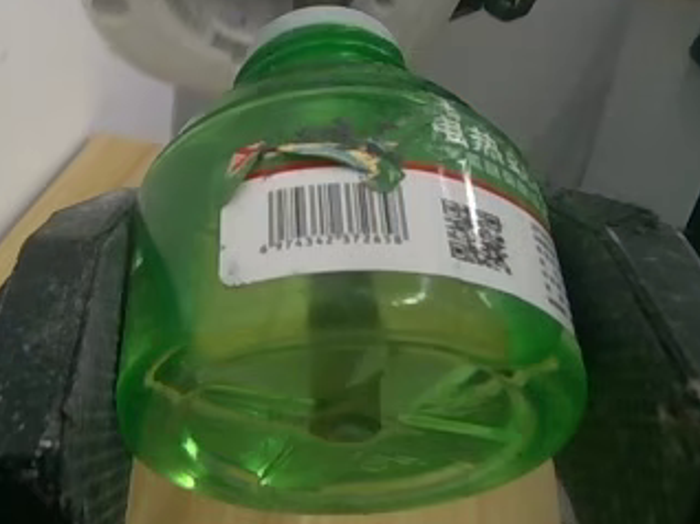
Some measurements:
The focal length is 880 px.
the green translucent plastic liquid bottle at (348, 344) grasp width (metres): 0.04
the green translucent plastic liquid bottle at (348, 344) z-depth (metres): 0.06
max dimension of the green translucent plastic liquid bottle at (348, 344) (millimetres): 52
